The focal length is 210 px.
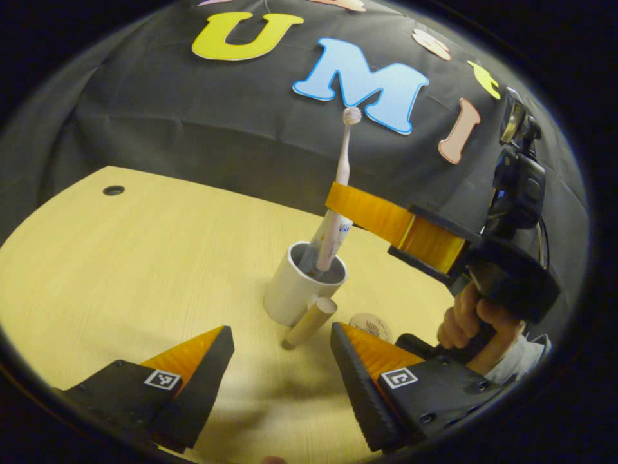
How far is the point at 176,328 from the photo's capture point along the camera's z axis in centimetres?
17.6

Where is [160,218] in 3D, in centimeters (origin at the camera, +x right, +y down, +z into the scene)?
(-28.7, -3.1, 32.6)

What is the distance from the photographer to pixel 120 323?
0.136 meters

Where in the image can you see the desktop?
(129, 258)

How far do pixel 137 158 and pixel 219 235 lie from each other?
45.6 centimetres

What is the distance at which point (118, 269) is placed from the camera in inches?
7.59

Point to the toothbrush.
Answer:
(342, 172)

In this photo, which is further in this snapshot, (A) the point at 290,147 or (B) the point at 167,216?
(A) the point at 290,147

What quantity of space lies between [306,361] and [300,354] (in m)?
0.013

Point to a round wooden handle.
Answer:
(312,321)

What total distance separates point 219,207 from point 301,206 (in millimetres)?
261

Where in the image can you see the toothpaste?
(342, 231)

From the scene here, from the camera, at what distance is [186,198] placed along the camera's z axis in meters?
0.429

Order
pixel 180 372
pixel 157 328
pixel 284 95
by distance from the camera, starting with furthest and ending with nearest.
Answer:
pixel 284 95
pixel 157 328
pixel 180 372

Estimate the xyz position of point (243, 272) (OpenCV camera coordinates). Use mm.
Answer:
(-104, 73, 311)

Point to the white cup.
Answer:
[299, 283]

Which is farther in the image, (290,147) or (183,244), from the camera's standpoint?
(290,147)

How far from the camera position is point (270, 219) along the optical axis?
0.513m

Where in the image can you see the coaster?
(370,324)

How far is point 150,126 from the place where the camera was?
0.398m

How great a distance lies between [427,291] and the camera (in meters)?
0.517

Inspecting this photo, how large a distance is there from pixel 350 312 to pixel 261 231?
10.47 inches

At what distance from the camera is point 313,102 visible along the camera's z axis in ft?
1.548
